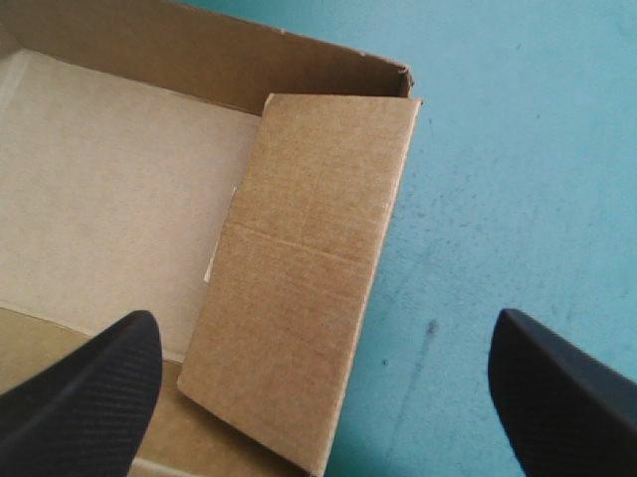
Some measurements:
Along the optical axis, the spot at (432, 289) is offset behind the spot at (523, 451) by 0.225 m.
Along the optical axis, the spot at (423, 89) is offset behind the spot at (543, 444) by 0.262 m.
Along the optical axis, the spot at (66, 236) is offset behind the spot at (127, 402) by 0.236 m.
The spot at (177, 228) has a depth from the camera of 0.341 m.
